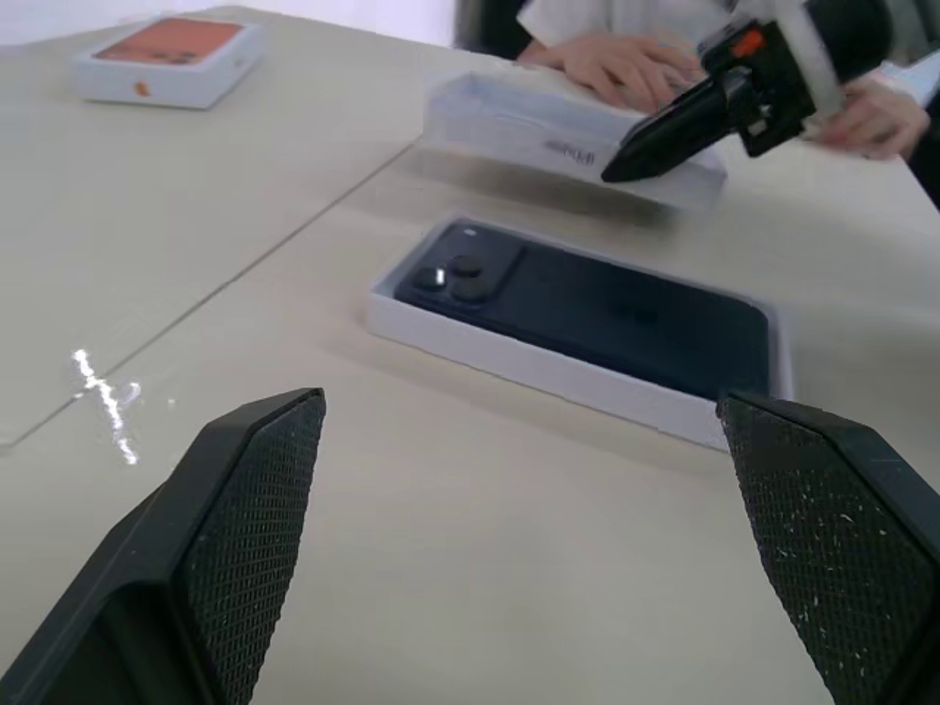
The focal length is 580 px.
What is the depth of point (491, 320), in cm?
24.2
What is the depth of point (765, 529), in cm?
8.7
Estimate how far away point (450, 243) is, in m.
0.285
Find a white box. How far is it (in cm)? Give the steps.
Position in the image: (181, 62)
Endpoints: (77, 56), (251, 67)
Size in pixels = √((251 - 77)² + (67 - 56)²) = 174 px
Actual size ≈ 14.5 cm
Depth = focal length · actual size / size in pixels = 580 · 14.5 / 174 = 48.3 cm
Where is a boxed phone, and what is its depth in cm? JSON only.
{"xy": [523, 135], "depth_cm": 34.7}
